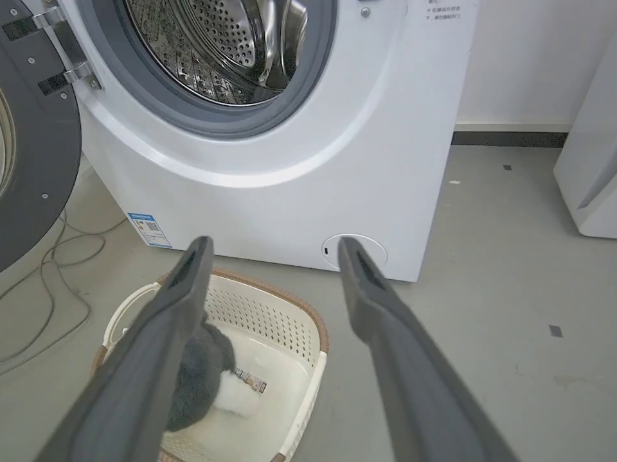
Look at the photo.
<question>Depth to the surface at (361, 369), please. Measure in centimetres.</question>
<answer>52.6</answer>
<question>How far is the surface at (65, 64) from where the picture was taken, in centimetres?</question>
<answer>40.0</answer>
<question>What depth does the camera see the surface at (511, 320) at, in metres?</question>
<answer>0.566</answer>
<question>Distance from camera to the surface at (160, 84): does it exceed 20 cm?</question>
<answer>Yes</answer>
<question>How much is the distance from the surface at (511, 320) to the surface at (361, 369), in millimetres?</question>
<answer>267</answer>
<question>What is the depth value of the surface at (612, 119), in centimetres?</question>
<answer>56.7</answer>
